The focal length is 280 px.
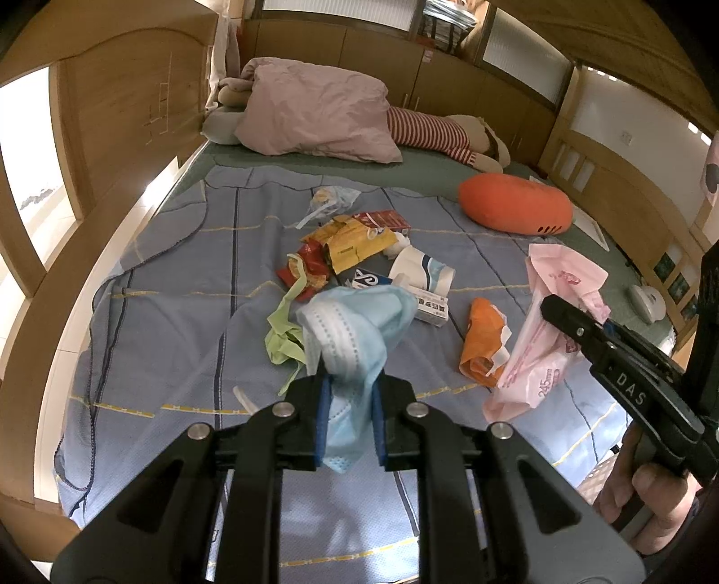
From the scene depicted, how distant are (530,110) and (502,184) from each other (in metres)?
1.299

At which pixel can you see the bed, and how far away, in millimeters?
(171,288), 312 millimeters

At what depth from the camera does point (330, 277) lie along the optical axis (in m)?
0.364

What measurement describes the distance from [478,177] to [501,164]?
0.671 meters

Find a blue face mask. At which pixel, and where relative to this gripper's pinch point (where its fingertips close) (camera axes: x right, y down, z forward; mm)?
(355, 333), offset (3, -20, -35)

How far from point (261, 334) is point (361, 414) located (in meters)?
0.214

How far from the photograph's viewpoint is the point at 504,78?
1009mm

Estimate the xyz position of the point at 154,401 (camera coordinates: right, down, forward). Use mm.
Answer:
(-198, 113, 214)

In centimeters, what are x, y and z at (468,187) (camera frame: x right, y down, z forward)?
(27.4, -23.6, 56.2)

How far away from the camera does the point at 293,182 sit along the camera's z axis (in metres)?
0.546

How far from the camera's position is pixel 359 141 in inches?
27.05

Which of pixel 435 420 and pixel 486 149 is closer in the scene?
pixel 435 420

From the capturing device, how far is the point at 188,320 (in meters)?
0.286

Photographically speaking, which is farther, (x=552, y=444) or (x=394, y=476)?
(x=552, y=444)

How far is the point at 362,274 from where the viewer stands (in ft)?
1.169

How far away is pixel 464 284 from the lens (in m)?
0.432

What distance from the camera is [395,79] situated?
1.008 m

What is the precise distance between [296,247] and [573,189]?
1.755m

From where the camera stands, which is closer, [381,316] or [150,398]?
[381,316]
